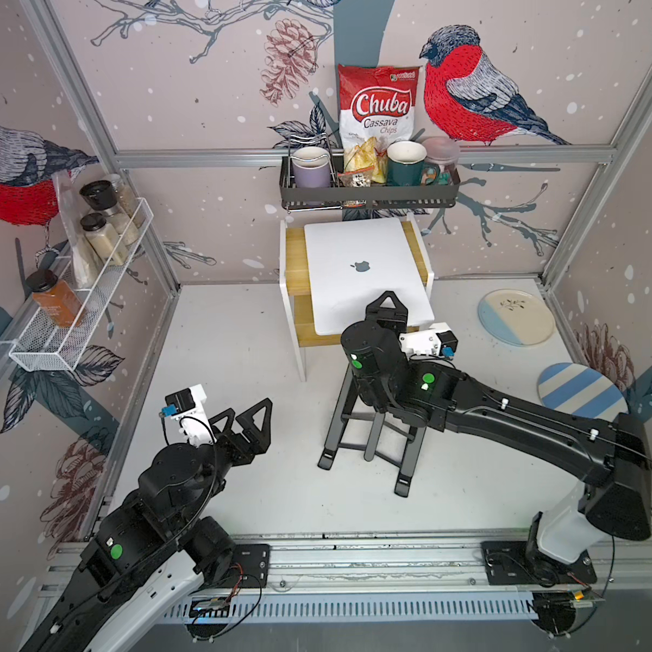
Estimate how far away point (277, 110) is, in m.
0.902
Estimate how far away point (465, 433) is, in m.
0.503
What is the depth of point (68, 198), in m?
0.740
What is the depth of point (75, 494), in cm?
82.5
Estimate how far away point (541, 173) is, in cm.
102.5
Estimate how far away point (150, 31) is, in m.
0.775
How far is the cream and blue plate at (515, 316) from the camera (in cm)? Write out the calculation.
Opposite edges: (477, 316), (553, 316)
Physical size ≈ 21.7 cm
Apparent size = 553 - 477 = 76 px
Focal length ≈ 390 px
Depth = focal length * physical size / apparent size = 390 * 21.7 / 76 = 111.4 cm
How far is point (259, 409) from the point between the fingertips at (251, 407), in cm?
6.3
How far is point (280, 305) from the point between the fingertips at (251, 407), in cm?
20.2
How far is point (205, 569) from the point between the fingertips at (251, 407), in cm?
26.0
